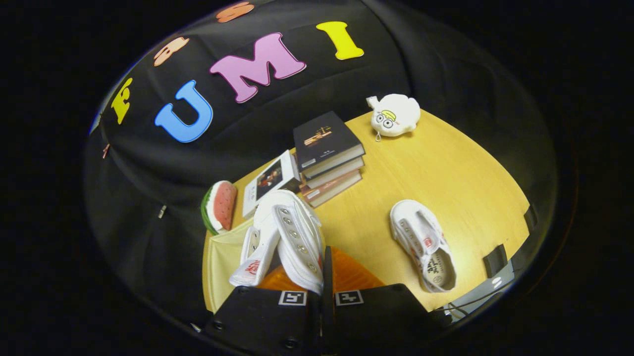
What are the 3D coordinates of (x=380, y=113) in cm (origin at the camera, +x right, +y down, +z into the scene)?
(18.7, -25.7, 44.4)

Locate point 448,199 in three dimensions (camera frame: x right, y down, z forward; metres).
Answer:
(0.283, 0.037, 0.278)

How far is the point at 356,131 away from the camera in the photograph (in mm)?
600

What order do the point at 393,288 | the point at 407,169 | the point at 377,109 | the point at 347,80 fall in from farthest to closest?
the point at 347,80, the point at 377,109, the point at 407,169, the point at 393,288

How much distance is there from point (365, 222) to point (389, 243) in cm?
7.9

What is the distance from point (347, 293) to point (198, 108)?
2.766 ft

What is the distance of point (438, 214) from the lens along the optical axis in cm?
27.4

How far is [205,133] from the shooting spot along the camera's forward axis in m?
0.592

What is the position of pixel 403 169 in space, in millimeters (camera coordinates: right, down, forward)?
(219, -44, 388)

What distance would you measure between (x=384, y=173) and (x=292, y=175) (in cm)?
25.3

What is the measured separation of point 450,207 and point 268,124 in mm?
758

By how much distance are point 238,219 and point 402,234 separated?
0.577m

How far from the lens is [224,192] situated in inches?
23.63

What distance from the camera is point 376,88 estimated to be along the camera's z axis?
0.653 meters

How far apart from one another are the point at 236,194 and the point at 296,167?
1.278ft

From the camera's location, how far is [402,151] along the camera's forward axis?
1.395ft

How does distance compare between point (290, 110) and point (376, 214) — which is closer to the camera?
point (376, 214)

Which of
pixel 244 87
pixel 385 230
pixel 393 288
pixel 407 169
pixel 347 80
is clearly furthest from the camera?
pixel 347 80

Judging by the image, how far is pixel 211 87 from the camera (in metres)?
0.450

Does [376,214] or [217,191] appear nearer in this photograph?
[376,214]

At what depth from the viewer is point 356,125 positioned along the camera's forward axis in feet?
2.056

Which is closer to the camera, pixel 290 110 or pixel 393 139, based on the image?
pixel 393 139

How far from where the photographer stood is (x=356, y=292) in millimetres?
63
